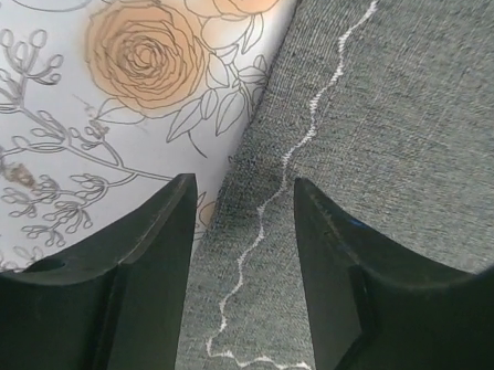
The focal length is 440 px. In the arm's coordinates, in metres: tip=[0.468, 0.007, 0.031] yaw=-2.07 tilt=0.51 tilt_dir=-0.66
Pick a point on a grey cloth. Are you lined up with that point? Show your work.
Grey cloth: at (461, 139)
Where the gripper would land: (241, 170)
Gap right in the image ≈ 0.084 m
Gap up in the image ≈ 0.009 m
Image right, in the arm's axes = (cos(yaw), sin(yaw)) = (cos(-2.07), sin(-2.07)) = (-0.479, -0.878)
Image up, in the arm's axes = (-sin(yaw), cos(yaw)) = (0.878, -0.479)
Move = gap right × image right + gap up × image up = 0.084 × (-0.479, -0.878) + 0.009 × (0.878, -0.479) = (-0.032, -0.078) m
New position = tip + move = (0.468, 0.007) + (-0.032, -0.078) = (0.436, -0.071) m
Distance to move = √((-0.032)² + (-0.078)²) = 0.084 m
Lined up (within 0.02 m)? 0.084 ≥ 0.02, so no
